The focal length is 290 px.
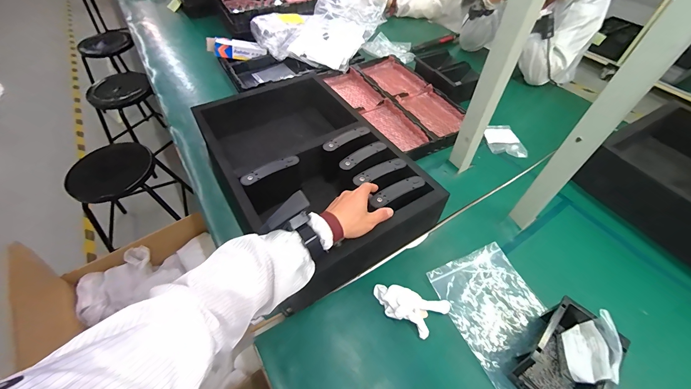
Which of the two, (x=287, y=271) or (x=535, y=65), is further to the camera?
(x=535, y=65)

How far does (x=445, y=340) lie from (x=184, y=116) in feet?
3.155

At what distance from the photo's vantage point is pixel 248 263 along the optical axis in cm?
39.4

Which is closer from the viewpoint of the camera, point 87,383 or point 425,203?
point 87,383

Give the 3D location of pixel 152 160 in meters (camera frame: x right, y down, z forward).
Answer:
(-0.833, -0.147, 1.264)

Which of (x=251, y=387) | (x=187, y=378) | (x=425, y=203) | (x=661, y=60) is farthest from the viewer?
(x=251, y=387)

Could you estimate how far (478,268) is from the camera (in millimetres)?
598

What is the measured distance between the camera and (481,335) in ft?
1.729

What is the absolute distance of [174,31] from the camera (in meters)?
1.480

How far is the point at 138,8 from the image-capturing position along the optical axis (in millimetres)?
1466

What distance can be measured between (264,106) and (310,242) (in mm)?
531

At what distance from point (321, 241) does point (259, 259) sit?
94mm

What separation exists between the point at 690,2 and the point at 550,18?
753 mm

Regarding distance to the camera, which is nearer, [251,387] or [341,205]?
[341,205]

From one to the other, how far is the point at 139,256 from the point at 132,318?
92.8 centimetres

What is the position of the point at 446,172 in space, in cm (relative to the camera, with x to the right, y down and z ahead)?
(27.0, -6.0, 78.3)

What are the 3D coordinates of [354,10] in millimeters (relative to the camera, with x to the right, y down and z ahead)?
(34, -728, 1153)

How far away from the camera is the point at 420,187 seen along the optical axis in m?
0.588

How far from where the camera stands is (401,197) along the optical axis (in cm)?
57.0

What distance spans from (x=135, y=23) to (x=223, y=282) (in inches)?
62.83

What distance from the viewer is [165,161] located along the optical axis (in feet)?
6.099

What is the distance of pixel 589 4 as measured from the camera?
3.066ft

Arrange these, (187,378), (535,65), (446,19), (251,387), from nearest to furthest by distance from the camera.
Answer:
1. (187,378)
2. (251,387)
3. (535,65)
4. (446,19)
